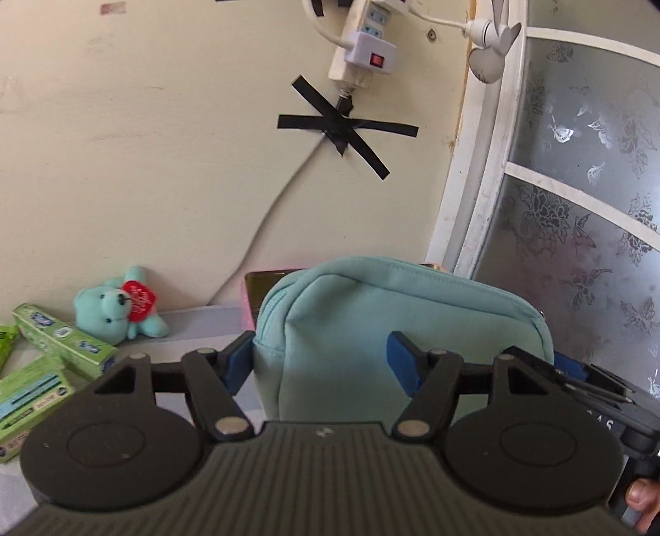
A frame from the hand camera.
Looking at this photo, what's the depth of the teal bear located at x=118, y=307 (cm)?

around 28.0 cm

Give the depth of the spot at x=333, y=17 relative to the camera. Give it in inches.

around 11.8 in

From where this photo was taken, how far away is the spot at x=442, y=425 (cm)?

around 6.2 cm

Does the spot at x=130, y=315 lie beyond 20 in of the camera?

no

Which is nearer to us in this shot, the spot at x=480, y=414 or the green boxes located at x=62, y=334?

the spot at x=480, y=414

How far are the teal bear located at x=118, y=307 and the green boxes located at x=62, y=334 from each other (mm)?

around 78 mm

